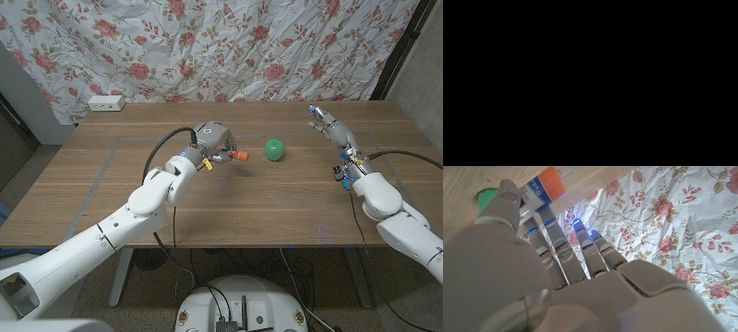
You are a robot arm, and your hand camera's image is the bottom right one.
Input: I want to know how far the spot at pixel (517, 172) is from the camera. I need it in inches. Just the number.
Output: 8.9
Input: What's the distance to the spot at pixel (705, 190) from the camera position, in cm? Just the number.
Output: 42.7
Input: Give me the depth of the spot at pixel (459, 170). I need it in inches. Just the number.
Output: 6.6
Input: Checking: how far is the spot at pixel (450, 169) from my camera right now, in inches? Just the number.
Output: 6.3
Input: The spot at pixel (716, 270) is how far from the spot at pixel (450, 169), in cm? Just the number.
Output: 70.3
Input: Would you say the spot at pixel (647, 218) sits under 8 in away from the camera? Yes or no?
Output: No
